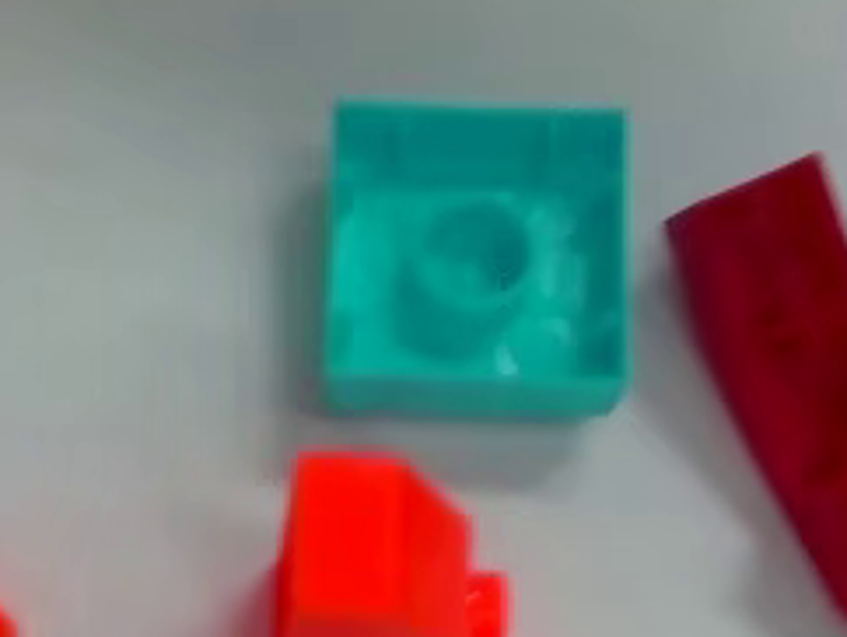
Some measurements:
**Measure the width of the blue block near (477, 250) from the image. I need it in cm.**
About 3.1 centimetres

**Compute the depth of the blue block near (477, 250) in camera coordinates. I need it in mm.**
About 226 millimetres

